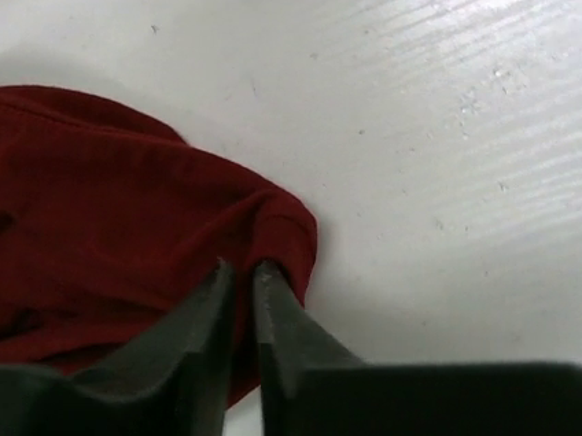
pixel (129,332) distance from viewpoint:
18.8 centimeters
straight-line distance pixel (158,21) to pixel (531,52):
12.5 centimeters
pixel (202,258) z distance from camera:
17.9 centimeters
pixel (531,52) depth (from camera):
15.0 centimeters
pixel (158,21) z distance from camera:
19.4 centimeters
